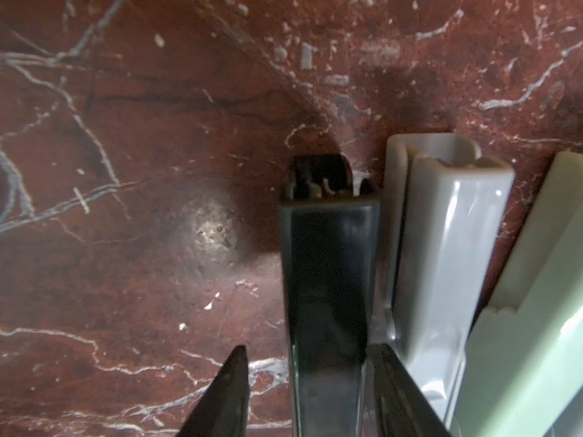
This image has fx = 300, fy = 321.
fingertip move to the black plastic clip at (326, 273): right by 0 centimetres / up by 3 centimetres / forward by 0 centimetres
